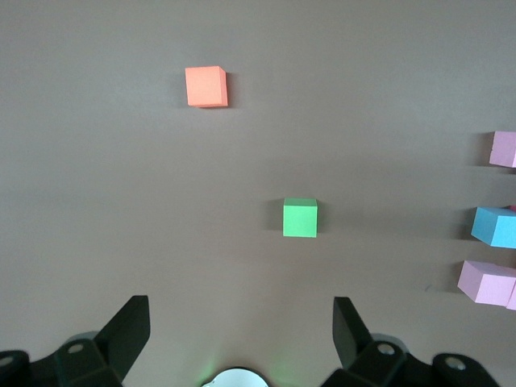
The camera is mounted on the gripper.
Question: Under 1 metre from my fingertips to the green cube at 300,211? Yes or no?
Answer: yes

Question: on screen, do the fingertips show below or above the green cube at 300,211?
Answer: below

